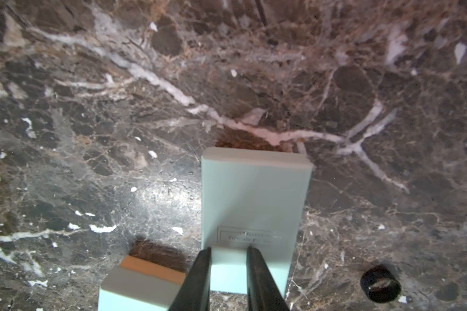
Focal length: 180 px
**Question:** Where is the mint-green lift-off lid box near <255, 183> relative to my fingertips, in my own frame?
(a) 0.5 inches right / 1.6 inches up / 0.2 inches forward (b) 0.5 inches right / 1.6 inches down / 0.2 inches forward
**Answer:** a

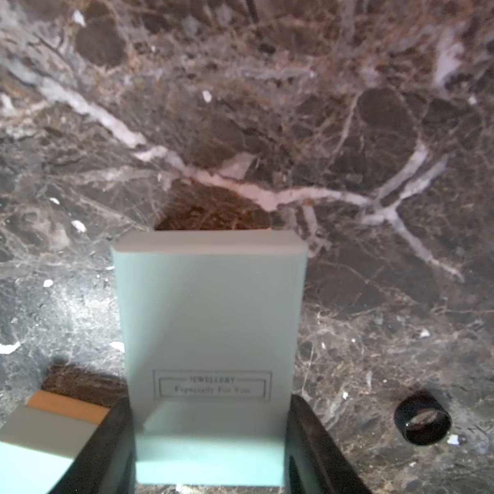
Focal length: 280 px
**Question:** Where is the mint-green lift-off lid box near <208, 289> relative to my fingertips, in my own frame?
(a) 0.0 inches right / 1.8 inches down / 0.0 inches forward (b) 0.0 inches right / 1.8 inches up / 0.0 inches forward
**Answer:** b

